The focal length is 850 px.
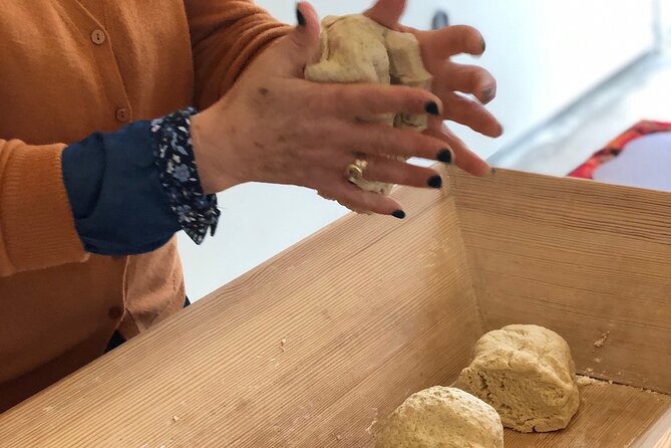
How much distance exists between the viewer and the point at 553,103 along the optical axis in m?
2.90

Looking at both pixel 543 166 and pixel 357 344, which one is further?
pixel 543 166

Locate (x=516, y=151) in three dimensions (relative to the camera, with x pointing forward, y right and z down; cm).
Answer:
(277, 58, -24)

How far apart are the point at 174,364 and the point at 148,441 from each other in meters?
0.08

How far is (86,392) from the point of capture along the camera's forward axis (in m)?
0.81

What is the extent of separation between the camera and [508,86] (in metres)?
2.64

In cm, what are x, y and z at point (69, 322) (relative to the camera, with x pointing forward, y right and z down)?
(88, -28, 10)

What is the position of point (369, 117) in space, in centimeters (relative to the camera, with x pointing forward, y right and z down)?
(65, 3, -8)

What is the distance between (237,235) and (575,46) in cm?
167

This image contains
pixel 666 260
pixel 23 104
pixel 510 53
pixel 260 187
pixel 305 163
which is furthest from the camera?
pixel 510 53

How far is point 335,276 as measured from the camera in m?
1.00

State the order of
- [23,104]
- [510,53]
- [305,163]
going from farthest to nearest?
[510,53] → [23,104] → [305,163]

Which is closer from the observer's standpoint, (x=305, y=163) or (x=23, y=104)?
(x=305, y=163)

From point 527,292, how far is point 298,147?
1.76 ft

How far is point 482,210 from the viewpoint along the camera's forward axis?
3.65ft

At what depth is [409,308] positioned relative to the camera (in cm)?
105

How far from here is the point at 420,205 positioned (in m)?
1.11

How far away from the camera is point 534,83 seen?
2.76 m

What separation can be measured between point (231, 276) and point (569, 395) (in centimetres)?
102

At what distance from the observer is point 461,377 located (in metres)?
1.01

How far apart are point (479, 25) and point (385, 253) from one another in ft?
5.11

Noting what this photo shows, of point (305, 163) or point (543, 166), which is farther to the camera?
point (543, 166)

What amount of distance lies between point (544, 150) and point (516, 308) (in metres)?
1.72
